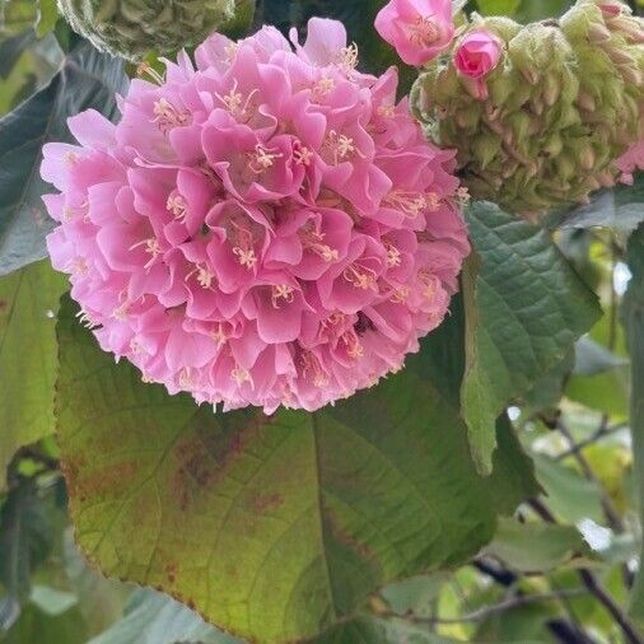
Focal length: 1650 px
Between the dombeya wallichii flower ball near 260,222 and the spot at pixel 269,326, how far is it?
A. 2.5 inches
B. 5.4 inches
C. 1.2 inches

C

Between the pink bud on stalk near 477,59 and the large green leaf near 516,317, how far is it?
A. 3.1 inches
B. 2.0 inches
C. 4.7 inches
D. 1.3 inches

C

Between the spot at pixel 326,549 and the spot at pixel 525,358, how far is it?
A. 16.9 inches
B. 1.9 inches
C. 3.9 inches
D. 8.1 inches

C

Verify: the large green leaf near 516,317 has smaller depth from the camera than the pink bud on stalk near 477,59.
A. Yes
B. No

B

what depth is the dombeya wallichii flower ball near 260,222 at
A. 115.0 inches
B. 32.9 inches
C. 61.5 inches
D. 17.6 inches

D

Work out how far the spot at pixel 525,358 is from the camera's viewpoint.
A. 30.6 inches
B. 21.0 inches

B

